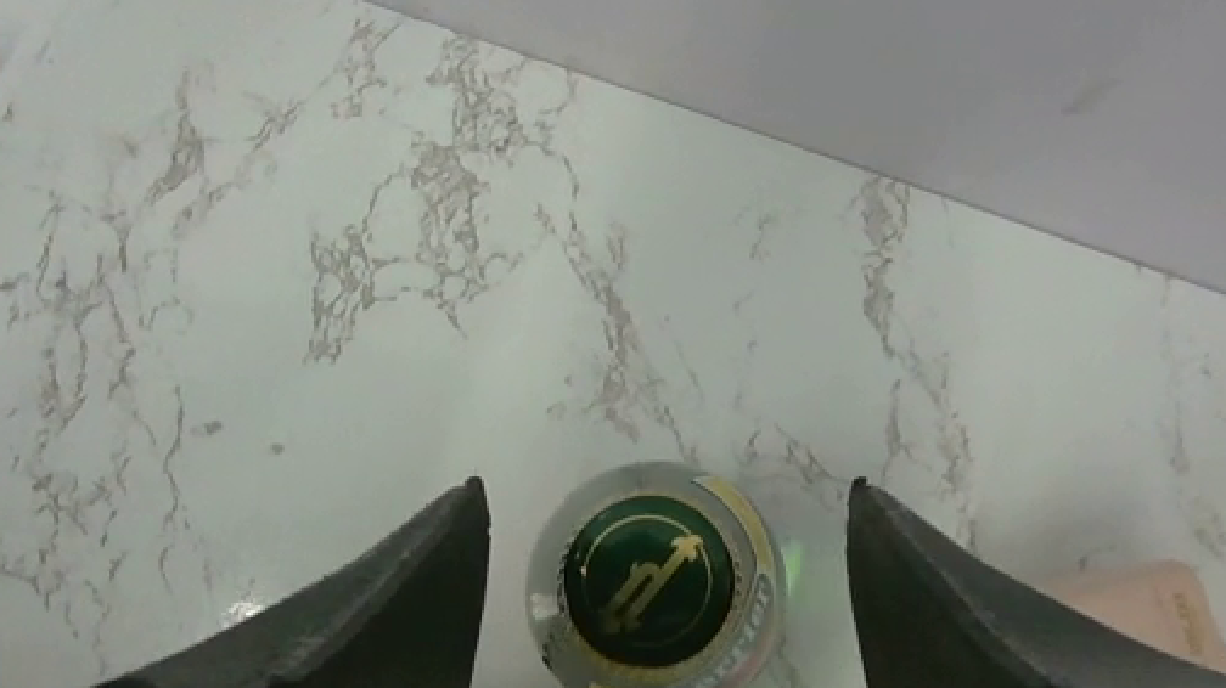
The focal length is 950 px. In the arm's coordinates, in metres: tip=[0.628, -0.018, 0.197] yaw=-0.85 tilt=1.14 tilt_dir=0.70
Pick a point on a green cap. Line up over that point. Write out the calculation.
Green cap: pixel (648, 574)
Where the gripper would land: (667, 513)
Error right in the image ≈ -0.003 m
Error up in the image ≈ -0.009 m
Image right, in the arm's axes = (cos(yaw), sin(yaw)) = (cos(-0.85), sin(-0.85)) = (0.660, -0.751)
Image up, in the arm's axes = (-sin(yaw), cos(yaw)) = (0.751, 0.660)
Move = error right * image right + error up * image up = -0.003 * (0.660, -0.751) + (-0.009) * (0.751, 0.660) = (-0.009, -0.004) m
Target = tip + move = (0.628, -0.018) + (-0.009, -0.004) = (0.619, -0.022) m
Length of the move = sqrt((-0.009)^2 + (-0.004)^2) = 0.010 m
Already lined up (within 0.02 m)? 0.010 < 0.02, so yes
